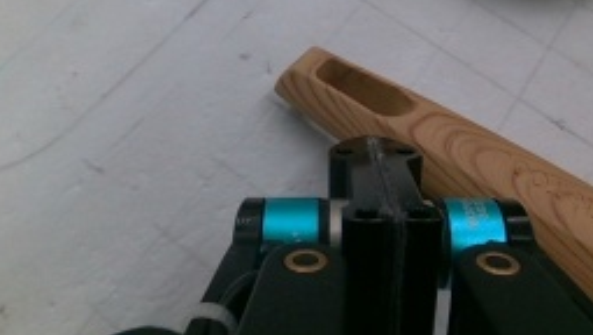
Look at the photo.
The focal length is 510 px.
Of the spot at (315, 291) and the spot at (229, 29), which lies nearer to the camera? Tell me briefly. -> It looks like the spot at (315, 291) is nearer.
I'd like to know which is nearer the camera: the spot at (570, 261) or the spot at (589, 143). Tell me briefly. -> It looks like the spot at (570, 261) is nearer.
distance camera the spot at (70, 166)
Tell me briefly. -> I'd say 11.4 cm.
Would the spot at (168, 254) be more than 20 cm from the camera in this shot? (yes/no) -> no
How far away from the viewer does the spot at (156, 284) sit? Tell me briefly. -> 10.6 cm, roughly.
